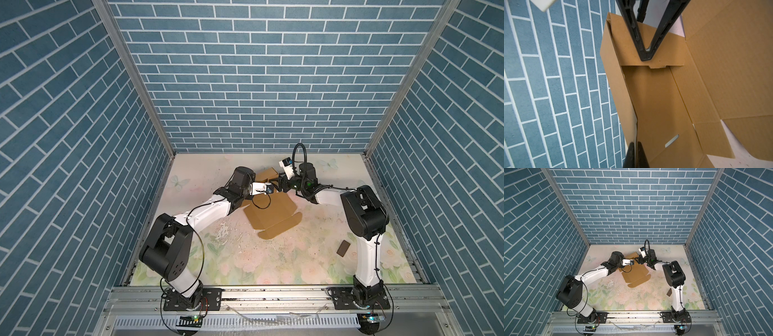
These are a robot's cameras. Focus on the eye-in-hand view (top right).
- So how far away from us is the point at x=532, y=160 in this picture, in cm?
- 32.1 cm
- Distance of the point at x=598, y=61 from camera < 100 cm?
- Yes
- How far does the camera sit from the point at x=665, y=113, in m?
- 0.176 m
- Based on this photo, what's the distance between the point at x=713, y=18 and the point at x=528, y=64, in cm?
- 46.8 cm
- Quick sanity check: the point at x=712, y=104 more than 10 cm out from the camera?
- Yes
